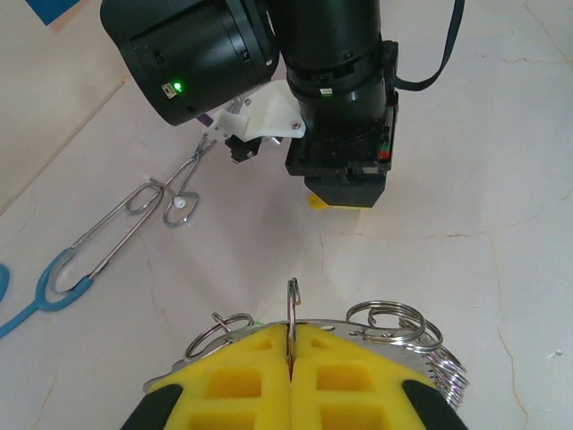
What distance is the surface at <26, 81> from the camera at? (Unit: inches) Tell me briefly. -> Relative to the camera, the surface at <26, 81> sits at a depth of 21.4 inches.
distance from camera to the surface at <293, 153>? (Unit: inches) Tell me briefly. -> The z-distance from the camera to the surface at <293, 153> is 9.3 inches.
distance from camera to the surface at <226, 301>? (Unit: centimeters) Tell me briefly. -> The distance between the lens and the surface at <226, 301> is 30.2 centimeters.
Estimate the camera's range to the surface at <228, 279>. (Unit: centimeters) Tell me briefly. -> The camera is separated from the surface at <228, 279> by 31.5 centimeters.
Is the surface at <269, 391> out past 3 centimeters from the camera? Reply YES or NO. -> YES
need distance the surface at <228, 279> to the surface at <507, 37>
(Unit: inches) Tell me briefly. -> The surface at <228, 279> and the surface at <507, 37> sit about 16.4 inches from each other.
